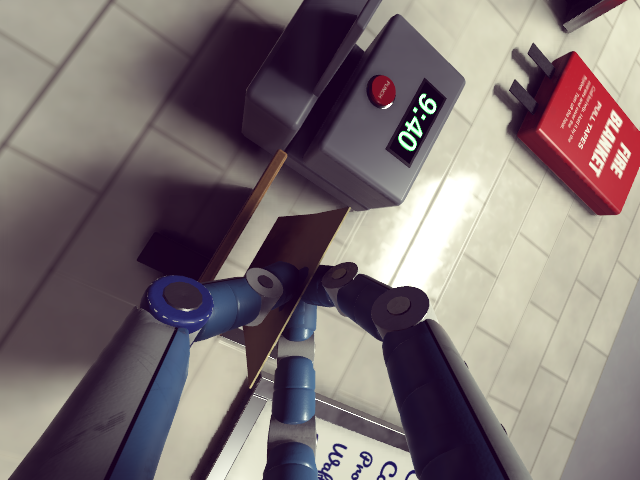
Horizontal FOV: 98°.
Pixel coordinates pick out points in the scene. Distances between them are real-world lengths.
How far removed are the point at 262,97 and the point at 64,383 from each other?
389 millimetres

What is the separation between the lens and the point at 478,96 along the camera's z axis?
1.596 feet

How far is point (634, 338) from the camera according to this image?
66.9cm

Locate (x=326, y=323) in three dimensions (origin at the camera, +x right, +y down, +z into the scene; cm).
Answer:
(1.0, 12.6, 41.6)

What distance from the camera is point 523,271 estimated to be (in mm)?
539

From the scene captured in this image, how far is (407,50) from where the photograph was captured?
30.2 cm

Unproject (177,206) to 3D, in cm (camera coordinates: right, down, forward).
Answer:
(-17.9, -4.2, 34.7)

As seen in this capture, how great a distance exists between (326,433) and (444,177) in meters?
0.45

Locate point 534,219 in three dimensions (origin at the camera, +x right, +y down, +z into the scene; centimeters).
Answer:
(42.1, -4.0, 54.2)

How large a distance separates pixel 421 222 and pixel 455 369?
1.405 feet

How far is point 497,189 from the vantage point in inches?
20.05

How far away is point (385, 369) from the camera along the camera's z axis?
0.45 m

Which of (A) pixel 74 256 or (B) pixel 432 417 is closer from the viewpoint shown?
(B) pixel 432 417

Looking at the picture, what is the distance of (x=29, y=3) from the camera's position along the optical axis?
29.5cm

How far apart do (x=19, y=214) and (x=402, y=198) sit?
16.49 inches

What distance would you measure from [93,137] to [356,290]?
0.38m

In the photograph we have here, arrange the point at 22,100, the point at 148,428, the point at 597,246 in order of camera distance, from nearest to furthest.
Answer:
the point at 148,428, the point at 22,100, the point at 597,246

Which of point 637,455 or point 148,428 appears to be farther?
point 637,455

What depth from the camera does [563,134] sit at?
1.634ft

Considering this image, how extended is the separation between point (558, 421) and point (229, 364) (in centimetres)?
70.2

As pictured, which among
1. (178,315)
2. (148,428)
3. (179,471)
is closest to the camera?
(148,428)

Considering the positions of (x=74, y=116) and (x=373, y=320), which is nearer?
(x=373, y=320)

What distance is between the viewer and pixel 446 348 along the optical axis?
2.59 inches
